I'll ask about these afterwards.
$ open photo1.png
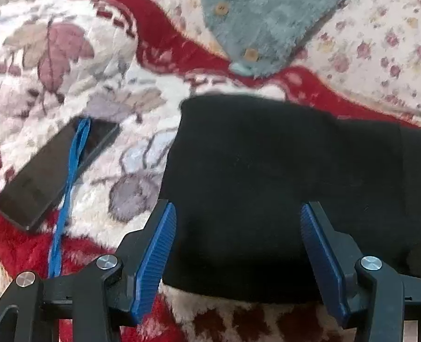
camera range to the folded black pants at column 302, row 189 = 0.17 meters.
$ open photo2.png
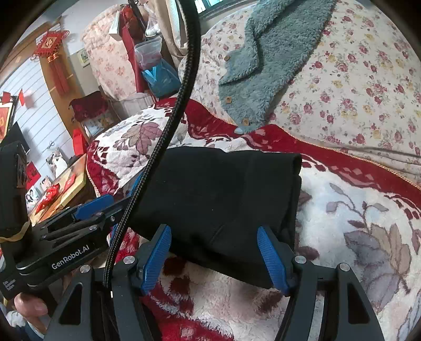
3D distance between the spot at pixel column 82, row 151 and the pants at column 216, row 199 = 1.66 meters.
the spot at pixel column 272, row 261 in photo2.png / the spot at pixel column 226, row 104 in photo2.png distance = 0.56 meters.
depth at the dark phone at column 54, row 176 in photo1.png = 0.26 meters.
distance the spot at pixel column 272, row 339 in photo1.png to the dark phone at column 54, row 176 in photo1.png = 0.24 meters.
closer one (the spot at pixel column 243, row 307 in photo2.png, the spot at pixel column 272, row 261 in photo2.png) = The spot at pixel column 272, row 261 in photo2.png.
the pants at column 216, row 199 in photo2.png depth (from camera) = 0.18 meters.
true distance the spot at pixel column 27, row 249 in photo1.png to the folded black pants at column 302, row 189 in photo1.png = 0.23 meters.
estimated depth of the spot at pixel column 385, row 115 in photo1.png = 0.42 meters.
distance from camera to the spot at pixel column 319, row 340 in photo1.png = 0.16 meters.
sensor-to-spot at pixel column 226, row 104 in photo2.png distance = 0.53 meters.
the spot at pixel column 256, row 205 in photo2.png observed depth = 0.15 meters.
